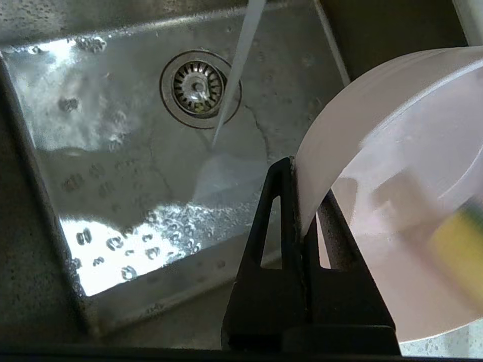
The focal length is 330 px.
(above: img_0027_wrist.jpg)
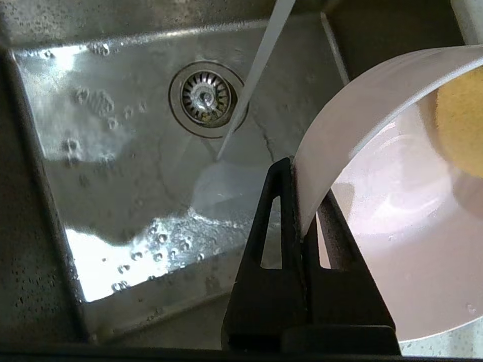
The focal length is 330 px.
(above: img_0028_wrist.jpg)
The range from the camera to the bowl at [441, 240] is 6.7 in.
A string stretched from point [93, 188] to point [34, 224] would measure 3.3 in.
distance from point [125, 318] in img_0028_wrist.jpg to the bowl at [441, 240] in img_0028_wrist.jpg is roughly 15.2 in
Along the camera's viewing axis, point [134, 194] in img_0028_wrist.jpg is 17.8 in out.
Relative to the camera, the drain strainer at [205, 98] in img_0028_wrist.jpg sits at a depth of 19.5 in.
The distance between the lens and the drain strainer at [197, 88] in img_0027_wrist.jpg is 19.2 in.
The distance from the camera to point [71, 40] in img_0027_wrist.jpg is 18.2 in.
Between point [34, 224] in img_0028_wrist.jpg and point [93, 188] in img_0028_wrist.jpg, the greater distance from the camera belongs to point [93, 188] in img_0028_wrist.jpg.
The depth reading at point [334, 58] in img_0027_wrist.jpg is 20.8 in.
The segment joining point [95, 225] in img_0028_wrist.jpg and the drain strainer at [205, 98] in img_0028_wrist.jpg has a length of 9.3 in.
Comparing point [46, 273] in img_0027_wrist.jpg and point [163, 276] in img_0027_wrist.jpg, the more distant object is point [163, 276] in img_0027_wrist.jpg.
